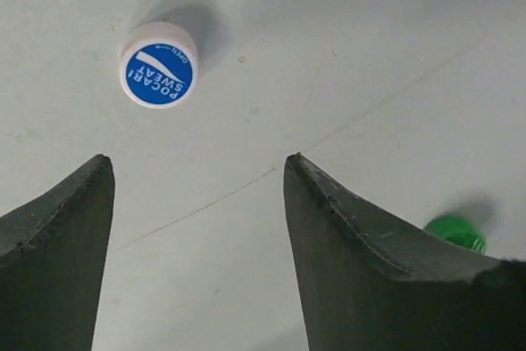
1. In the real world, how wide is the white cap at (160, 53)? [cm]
2.8
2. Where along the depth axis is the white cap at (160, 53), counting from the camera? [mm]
174
